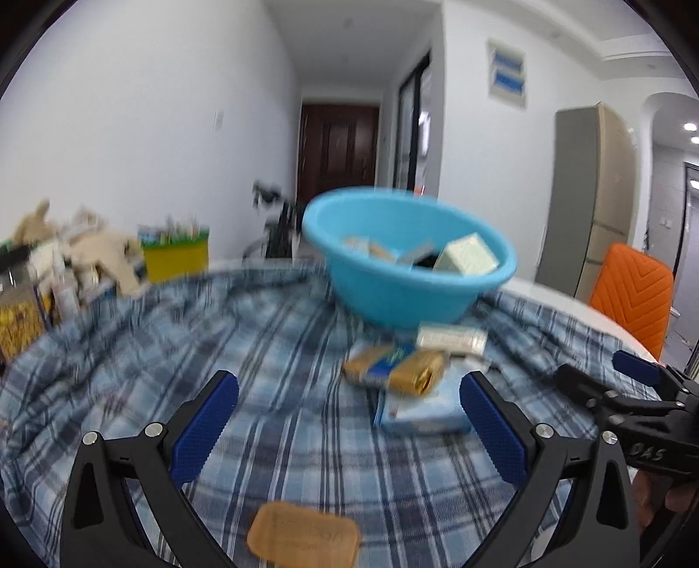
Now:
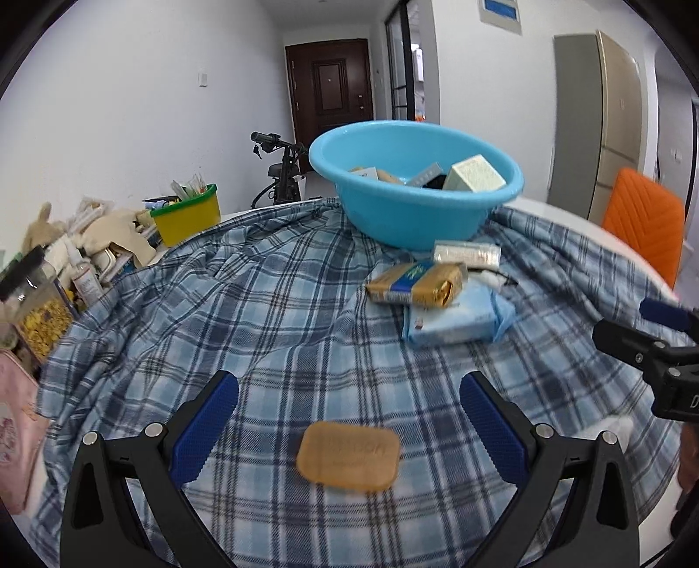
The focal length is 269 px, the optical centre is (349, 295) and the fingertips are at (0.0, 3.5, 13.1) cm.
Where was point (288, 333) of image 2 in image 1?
[255, 402]
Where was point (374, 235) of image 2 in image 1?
[358, 310]
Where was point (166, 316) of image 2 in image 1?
[135, 356]
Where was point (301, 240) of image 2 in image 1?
[283, 306]
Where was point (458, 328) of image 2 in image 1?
[434, 418]
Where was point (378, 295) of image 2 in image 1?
[354, 376]
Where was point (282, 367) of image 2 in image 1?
[244, 437]
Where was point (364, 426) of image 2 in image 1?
[324, 510]
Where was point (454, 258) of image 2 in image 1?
[437, 343]
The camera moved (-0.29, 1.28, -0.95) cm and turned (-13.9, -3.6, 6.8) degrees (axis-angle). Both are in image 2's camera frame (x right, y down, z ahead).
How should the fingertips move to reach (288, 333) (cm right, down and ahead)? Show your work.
Match in image 1: (255, 402)
Lens distortion: too large to triangulate
Depth ≈ 25.1 cm
Right of the camera ≈ -5.8 cm
Down from the camera ≈ 3.7 cm
From the fingertips = (right, down, depth) - fingertips = (-5.8, 3.7, 25.1) - (0.0, 3.5, 13.1) = (-5.8, 0.2, 12.0) cm
Would the fingertips close on that exact spot? no
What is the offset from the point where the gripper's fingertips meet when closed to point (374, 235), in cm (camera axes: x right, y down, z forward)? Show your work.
Match in image 1: (358, 310)
Lens distortion: small
Corrected for the turn = (358, 310) rotated by (13.9, 3.6, -6.8) degrees = (373, 242)
Shift in y = 242 - 235 = 7 px, too small to triangulate
Depth ≈ 35.3 cm
Right of the camera ≈ 3.4 cm
Down from the camera ≈ -8.0 cm
From the fingertips = (right, down, depth) - fingertips = (3.4, -8.0, 35.3) - (0.0, 3.5, 13.1) = (3.4, -11.5, 22.2) cm
Would the fingertips close on that exact spot? no
